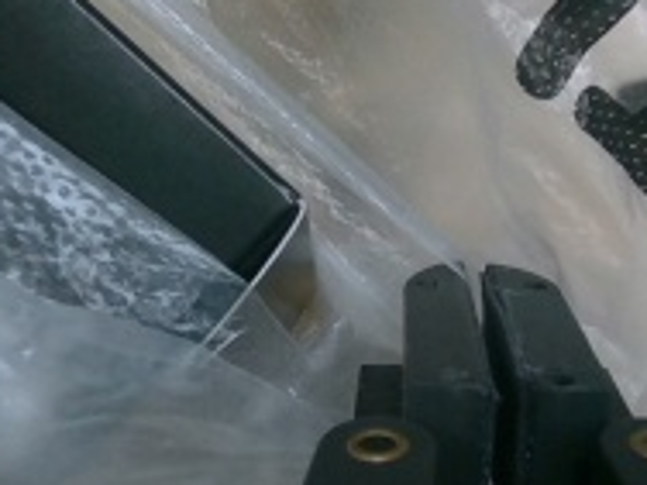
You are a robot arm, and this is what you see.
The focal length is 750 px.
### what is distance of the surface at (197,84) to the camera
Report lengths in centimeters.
approximately 12.3 centimeters

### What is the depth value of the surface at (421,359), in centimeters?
approximately 8.3 centimeters

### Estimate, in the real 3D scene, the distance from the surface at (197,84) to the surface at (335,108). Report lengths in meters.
approximately 0.023 meters

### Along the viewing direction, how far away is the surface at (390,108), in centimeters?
approximately 12.8 centimeters

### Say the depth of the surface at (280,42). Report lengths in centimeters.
approximately 13.0 centimeters

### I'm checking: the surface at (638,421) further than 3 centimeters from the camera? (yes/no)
yes

